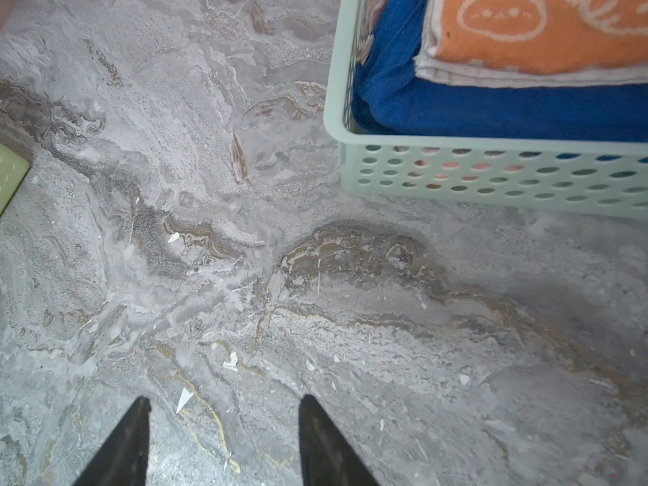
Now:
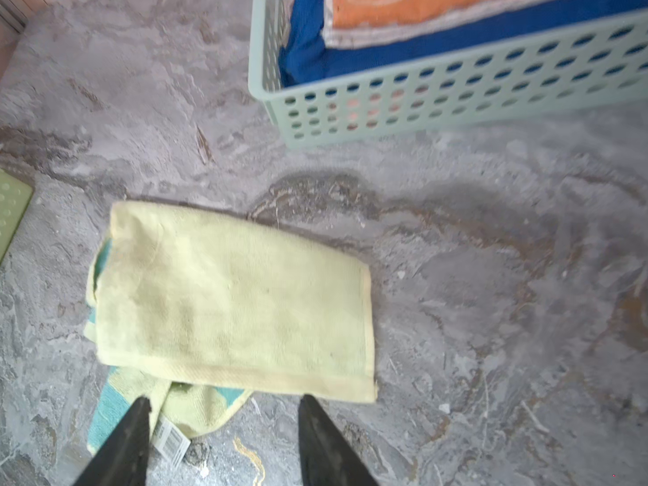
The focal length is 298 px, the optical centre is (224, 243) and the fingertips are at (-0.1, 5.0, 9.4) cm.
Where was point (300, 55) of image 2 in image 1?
[384, 83]
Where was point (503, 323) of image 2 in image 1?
[586, 472]
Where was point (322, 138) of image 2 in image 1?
[390, 188]
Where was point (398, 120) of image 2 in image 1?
[494, 192]
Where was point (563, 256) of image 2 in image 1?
out of view
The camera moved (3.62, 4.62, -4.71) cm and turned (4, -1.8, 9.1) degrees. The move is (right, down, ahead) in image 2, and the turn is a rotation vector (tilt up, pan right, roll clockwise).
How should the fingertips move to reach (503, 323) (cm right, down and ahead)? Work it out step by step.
Same point in image 1: (586, 472)
Lens distortion: small
With the camera's turn undone = (586, 472) rotated by (-4, 1.8, -9.1) degrees = (668, 449)
Disparity in x = 668 - 503 = 165 px
Pixels from centre = 668 - 224 = 444 px
Depth = (focal length * move right - pixels from centre * move ahead) / disparity = (298 * 3.62 - 444 * (-4.71)) / 165 = (1078.76 - (-2091.24)) / 165 = 3170 / 165 = 19.2 cm
Right of the camera: about 18.1 cm
Down from the camera: about 4.8 cm
From the fingertips = (right, down, depth) - fingertips = (18.1, 4.8, 19.2) - (-0.1, 5.0, 9.4) = (18.2, -0.2, 9.8) cm
Between the fingers? no
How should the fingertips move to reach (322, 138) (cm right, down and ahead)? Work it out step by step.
Same point in image 1: (390, 188)
Lens distortion: small
With the camera's turn undone = (390, 188) rotated by (-4, 1.8, -9.1) degrees = (391, 182)
Disparity in x = 391 - 322 = 69 px
Pixels from centre = 391 - 224 = 167 px
Depth = (focal length * move right - pixels from centre * move ahead) / disparity = (298 * 3.62 - 167 * (-4.71)) / 69 = (1078.76 - (-786.57)) / 69 = 1865.33 / 69 = 27.0 cm
Right of the camera: about 9.0 cm
Down from the camera: about -9.0 cm
From the fingertips = (right, down, depth) - fingertips = (9.0, -9.0, 27.0) - (-0.1, 5.0, 9.4) = (9.1, -14.0, 17.6) cm
Between the fingers? no
